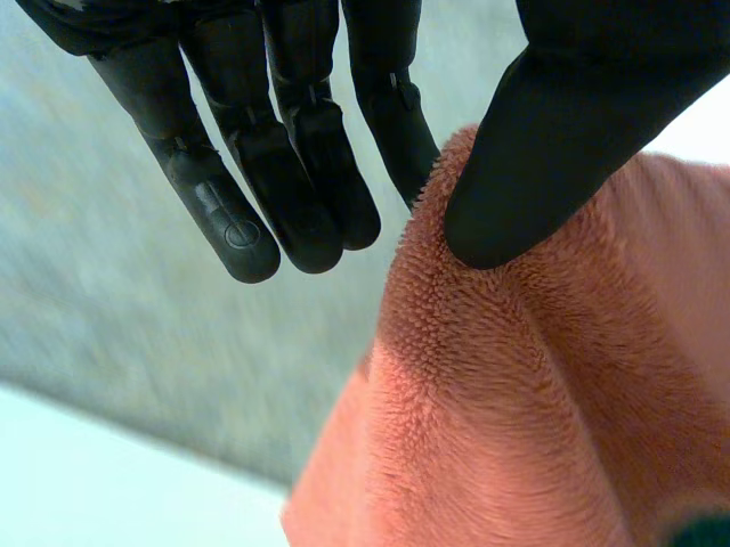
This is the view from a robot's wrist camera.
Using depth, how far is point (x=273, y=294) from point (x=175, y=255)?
0.108 m
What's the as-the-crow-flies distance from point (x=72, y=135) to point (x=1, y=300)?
0.173 m
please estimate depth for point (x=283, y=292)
0.493 m
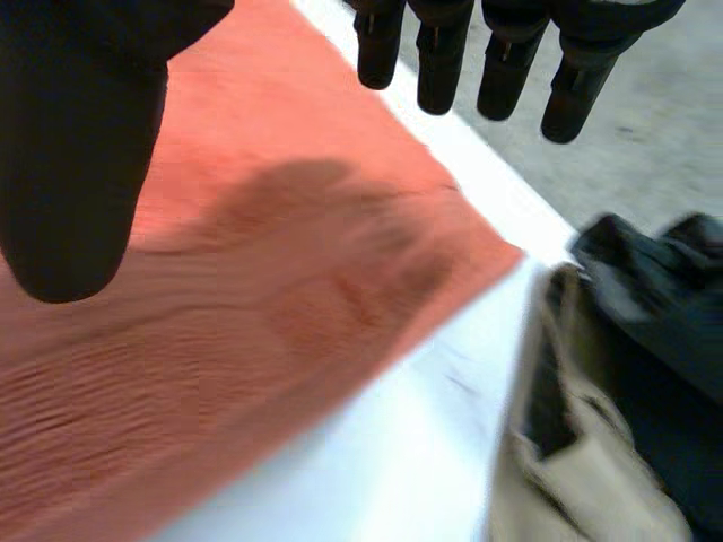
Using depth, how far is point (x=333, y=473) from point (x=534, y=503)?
0.075 m
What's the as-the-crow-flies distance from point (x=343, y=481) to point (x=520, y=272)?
0.202 m
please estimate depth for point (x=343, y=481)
0.142 m
